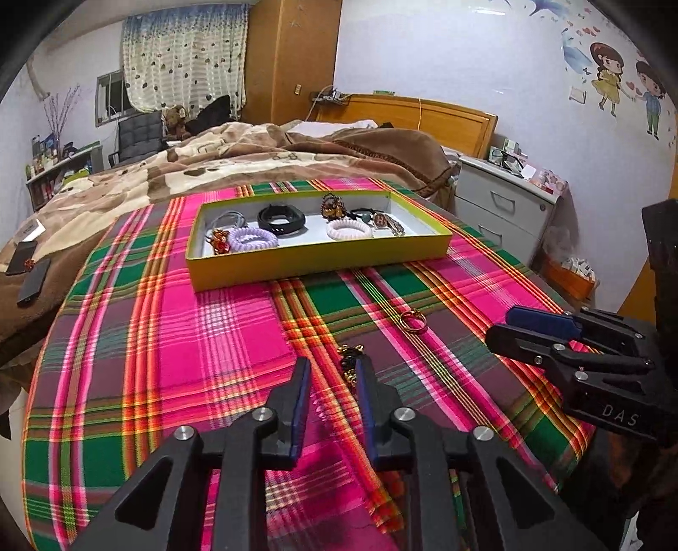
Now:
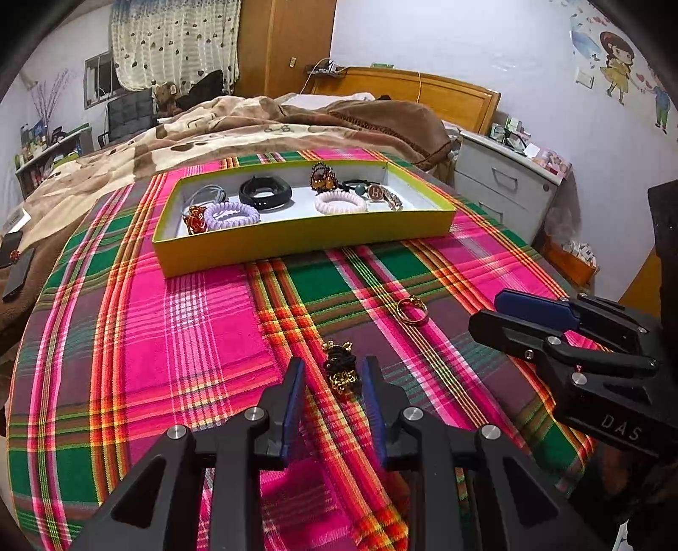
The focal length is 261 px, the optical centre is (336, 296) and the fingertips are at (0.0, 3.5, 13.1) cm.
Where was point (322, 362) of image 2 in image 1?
[337, 362]
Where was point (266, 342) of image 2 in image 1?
[290, 346]
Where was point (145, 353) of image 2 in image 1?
[179, 354]
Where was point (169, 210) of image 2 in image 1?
[195, 232]
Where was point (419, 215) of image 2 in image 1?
[419, 240]
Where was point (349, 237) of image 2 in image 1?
[357, 259]
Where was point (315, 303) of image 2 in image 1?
[331, 315]
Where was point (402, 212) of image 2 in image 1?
[404, 237]
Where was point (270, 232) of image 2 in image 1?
[288, 255]
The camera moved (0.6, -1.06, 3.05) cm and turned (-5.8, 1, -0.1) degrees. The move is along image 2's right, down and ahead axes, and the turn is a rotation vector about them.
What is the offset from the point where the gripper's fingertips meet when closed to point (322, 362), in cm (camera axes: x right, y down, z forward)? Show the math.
Match in image 1: (337, 362)
Lens distortion: small
Without the rotation = (337, 362) rotated by (5.8, -1, 0.1) degrees = (332, 335)
Parallax in y = 335 - 362 = -27 px
Pixels from centre = 335 - 296 = 39 px
Depth = (focal length * move down - pixels from centre * move ahead) / parallax = (261 * (-1.06) - 39 * 3.05) / (-27) = (-276.66 - 118.95) / (-27) = -395.61 / (-27) = 14.7 cm
Right of the camera = (x - centre x) * depth / focal length = (322 - 336) * 14.7 / 261 = -0.8 cm
Down from the camera = (y - centre y) * depth / focal length = (362 - 296) * 14.7 / 261 = 3.7 cm
Offset = (right, down, depth) - fingertips = (-0.8, 3.7, 14.7) - (0.0, 3.5, 13.1) = (-0.8, 0.2, 1.6) cm
Between the fingers? no
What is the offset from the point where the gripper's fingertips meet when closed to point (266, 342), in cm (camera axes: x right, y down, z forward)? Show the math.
Match in image 1: (290, 346)
Lens distortion: small
Without the rotation = (290, 346) rotated by (5.8, -1, 0.1) degrees = (286, 319)
Parallax in y = 319 - 342 = -23 px
Pixels from centre = 319 - 296 = 23 px
Depth = (focal length * move down - pixels from centre * move ahead) / parallax = (261 * (-1.06) - 23 * 3.05) / (-23) = (-276.66 - 70.15) / (-23) = -346.81 / (-23) = 15.1 cm
Right of the camera ≈ -4.2 cm
Down from the camera ≈ 2.8 cm
Offset = (right, down, depth) - fingertips = (-4.2, 2.8, 15.1) - (0.0, 3.5, 13.1) = (-4.2, -0.7, 2.0) cm
Between the fingers? no
